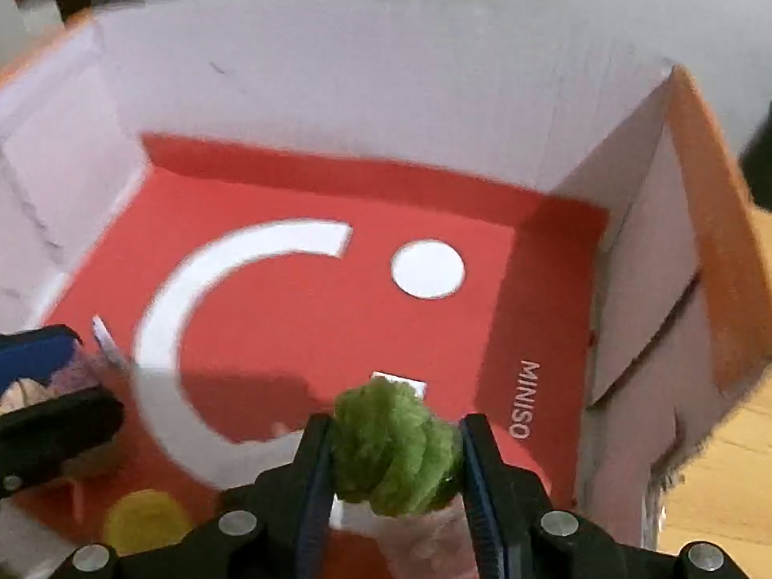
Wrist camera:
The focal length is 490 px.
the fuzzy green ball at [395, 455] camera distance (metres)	0.099
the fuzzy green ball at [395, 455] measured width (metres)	0.028
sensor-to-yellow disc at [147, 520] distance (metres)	0.135
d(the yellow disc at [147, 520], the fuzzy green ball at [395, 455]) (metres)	0.096
